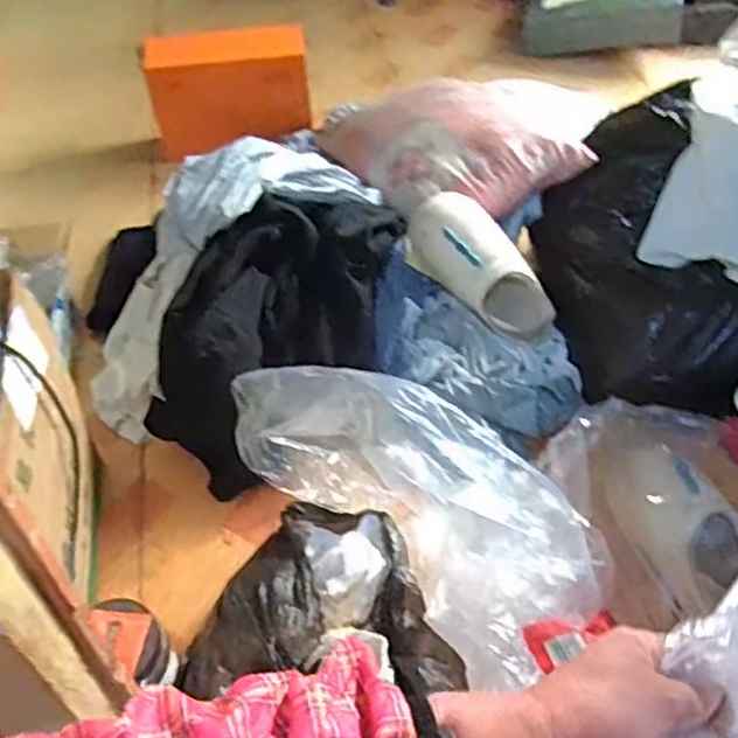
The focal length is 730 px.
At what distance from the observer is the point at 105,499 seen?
40.09 inches

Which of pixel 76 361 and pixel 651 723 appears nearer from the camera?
pixel 651 723

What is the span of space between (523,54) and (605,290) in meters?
1.118

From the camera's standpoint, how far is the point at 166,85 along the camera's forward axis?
4.706ft

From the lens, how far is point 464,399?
41.07 inches

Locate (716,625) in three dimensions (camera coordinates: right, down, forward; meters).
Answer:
(0.191, 0.141, 0.403)

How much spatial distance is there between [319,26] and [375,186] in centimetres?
124.7

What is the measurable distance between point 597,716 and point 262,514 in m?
0.694

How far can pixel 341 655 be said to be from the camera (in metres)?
0.357

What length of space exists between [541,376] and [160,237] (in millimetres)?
647

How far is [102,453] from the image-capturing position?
1063mm

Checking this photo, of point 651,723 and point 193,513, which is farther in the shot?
point 193,513

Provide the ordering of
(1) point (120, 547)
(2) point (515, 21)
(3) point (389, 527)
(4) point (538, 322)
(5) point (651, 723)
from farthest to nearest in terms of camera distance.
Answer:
(2) point (515, 21), (4) point (538, 322), (1) point (120, 547), (3) point (389, 527), (5) point (651, 723)

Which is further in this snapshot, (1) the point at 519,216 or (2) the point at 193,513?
(1) the point at 519,216

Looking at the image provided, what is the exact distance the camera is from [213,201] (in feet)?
3.662

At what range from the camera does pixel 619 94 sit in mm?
1827

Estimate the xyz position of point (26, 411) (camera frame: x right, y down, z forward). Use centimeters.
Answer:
(-33.8, 4.2, 72.2)

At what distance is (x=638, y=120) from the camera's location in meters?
1.149

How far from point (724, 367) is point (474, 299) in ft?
1.144

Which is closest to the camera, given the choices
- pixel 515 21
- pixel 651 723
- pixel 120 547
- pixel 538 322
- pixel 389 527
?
pixel 651 723

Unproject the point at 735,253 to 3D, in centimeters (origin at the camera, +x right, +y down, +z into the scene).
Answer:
(50.0, -15.7, 99.9)

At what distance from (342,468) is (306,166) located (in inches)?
20.95

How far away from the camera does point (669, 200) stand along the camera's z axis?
1047mm
